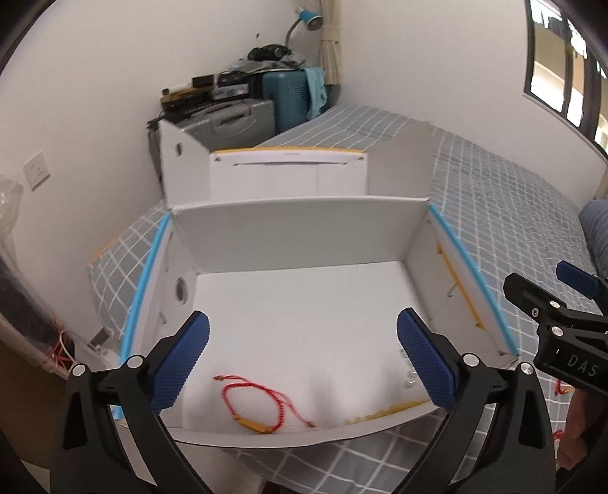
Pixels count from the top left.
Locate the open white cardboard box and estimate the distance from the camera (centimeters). (296, 227), 29 cm
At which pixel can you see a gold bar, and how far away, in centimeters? (253, 425), 19 cm
